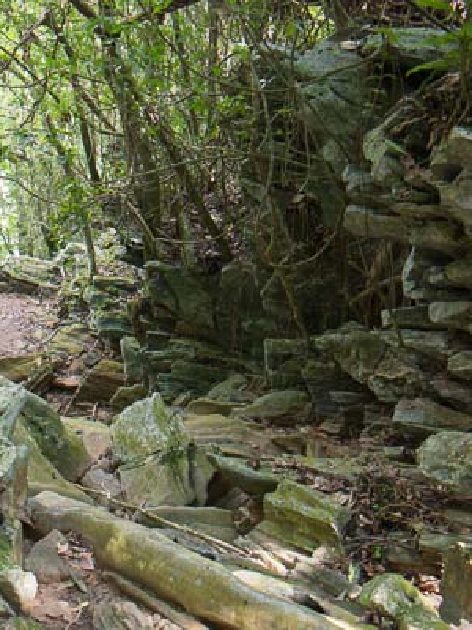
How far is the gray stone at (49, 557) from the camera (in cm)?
410.9
